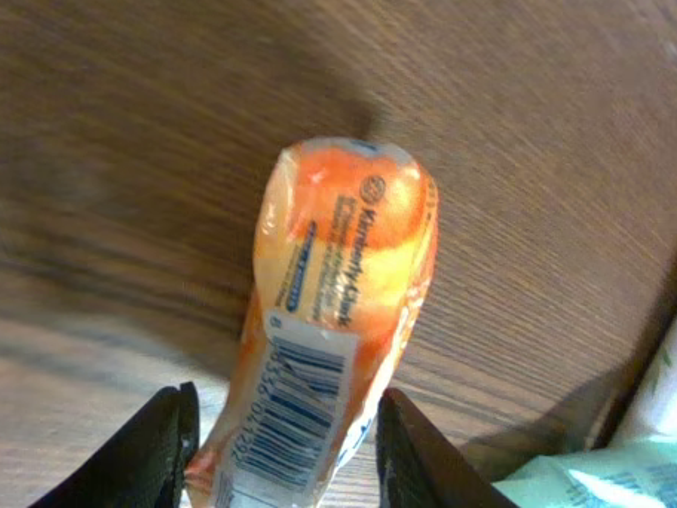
Input: If I nudge the gripper to the left, will it move away from the package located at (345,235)?
a: No b: Yes
Output: b: Yes
Input: Which 3D move takes the barcode located at (293,410) to the package located at (345,235), stated as camera left/right, up/down and forward/back distances?
a: 9 millimeters to the right; 34 millimeters up; 9 millimeters back b: 9 millimeters to the right; 34 millimeters down; 9 millimeters back
Output: a: 9 millimeters to the right; 34 millimeters up; 9 millimeters back
